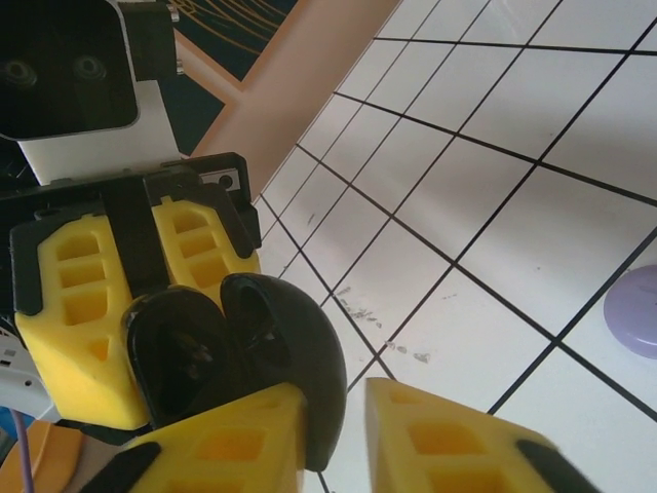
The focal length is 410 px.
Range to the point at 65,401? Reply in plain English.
Close to 105 millimetres.
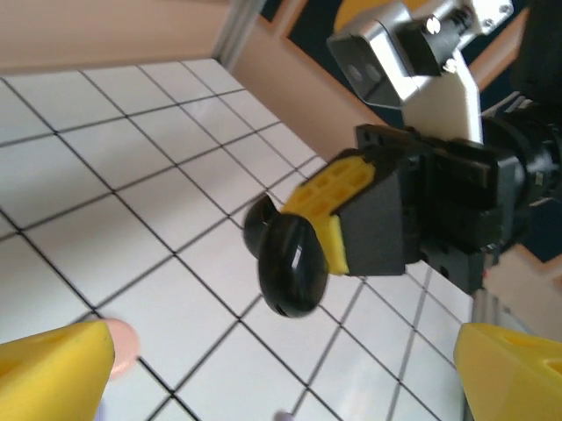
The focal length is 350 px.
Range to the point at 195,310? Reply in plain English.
Close to 352 millimetres.
